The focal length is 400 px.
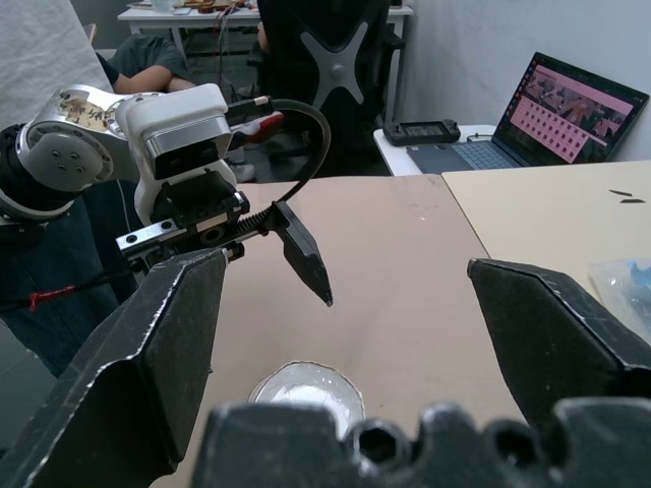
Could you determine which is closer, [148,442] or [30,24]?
[148,442]

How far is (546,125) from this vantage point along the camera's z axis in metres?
0.895

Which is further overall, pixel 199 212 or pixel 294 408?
pixel 199 212

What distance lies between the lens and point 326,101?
129.2 centimetres

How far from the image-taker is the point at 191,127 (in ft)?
0.643

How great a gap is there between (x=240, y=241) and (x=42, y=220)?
0.187 meters

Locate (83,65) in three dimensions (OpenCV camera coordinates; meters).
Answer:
(-0.362, -0.265, 0.603)

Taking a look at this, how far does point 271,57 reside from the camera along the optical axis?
1264 millimetres

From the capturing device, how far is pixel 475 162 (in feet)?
3.130

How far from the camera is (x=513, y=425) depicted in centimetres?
5.0

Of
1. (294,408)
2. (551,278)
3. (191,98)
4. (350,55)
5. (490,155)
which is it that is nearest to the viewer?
(294,408)

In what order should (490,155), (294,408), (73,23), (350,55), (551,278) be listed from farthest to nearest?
1. (350,55)
2. (490,155)
3. (73,23)
4. (551,278)
5. (294,408)

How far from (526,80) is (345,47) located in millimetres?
513

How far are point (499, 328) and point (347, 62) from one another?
1.258 m

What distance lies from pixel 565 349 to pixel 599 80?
937 millimetres

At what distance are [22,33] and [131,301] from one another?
24.99 inches

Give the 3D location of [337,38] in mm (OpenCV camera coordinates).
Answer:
(41, -589, 1168)

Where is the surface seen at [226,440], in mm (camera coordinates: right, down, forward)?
(-11, 23, 46)

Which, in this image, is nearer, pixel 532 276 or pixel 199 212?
pixel 532 276

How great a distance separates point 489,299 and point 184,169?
7.12 inches

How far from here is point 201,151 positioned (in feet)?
0.699

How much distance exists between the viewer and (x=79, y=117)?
27.2cm

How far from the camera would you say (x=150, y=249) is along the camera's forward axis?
0.721ft
